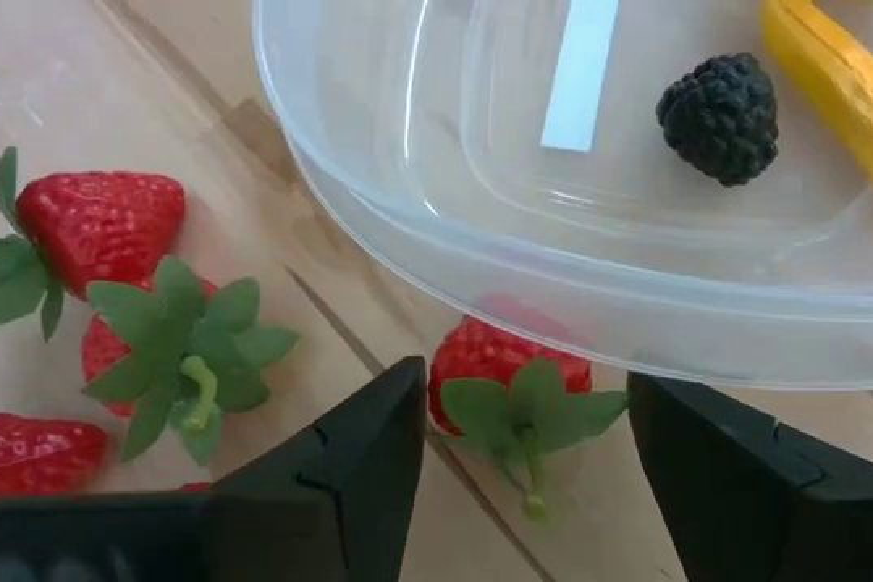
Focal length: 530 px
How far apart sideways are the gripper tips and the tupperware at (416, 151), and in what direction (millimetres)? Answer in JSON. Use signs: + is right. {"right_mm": -30}
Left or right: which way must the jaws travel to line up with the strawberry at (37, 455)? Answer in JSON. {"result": "left"}
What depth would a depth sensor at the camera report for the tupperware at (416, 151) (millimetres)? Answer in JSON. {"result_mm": 135}
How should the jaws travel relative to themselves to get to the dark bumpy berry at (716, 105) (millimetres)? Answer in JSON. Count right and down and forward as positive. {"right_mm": 35, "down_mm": -53, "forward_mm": 15}
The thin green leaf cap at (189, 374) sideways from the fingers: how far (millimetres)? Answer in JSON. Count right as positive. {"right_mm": -71}
